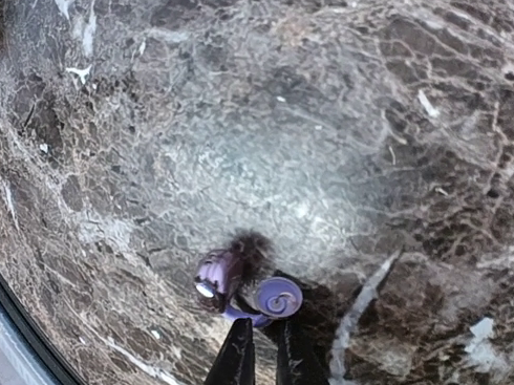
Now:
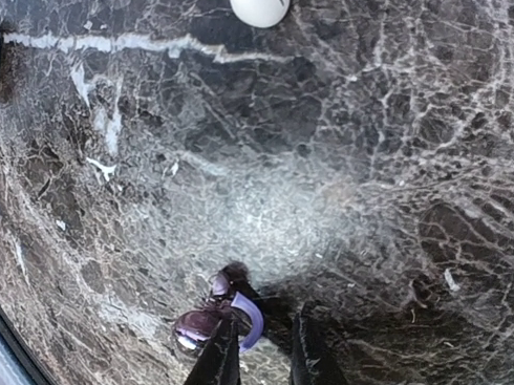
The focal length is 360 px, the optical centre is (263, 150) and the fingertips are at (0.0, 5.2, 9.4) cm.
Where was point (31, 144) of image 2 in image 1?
[19, 76]
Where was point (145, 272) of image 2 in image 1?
[118, 169]
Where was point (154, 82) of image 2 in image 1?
out of view
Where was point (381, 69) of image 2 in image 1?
out of view
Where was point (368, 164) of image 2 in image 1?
out of view
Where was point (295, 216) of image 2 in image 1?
[253, 61]
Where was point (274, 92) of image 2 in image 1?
out of view
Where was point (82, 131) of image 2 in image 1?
[62, 44]
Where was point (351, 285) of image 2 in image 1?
[319, 128]
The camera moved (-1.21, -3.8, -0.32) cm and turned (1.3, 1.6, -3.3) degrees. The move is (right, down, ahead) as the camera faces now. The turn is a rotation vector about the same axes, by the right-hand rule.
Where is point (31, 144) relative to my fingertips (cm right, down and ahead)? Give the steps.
Same point in image 1: (19, 76)
Lens distortion: too large to triangulate
Estimated depth ≈ 15.1 cm
Right of the camera ≈ -11.3 cm
Down from the camera ≈ -0.3 cm
From the fingertips = (right, down, depth) - fingertips = (-11.3, -0.3, 15.1) - (0.0, 5.2, 9.4) = (-11.3, -5.5, 5.7) cm
Between the fingers? no
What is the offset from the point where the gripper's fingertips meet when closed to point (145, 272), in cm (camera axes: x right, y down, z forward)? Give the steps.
Same point in image 1: (118, 169)
Lens distortion: too large to triangulate
Estimated depth ≈ 12.1 cm
Right of the camera ≈ -4.3 cm
Down from the camera ≈ 4.4 cm
From the fingertips = (right, down, depth) - fingertips = (-4.3, 4.4, 12.1) - (0.0, 5.2, 9.4) = (-4.3, -0.8, 2.7) cm
Between the fingers? no
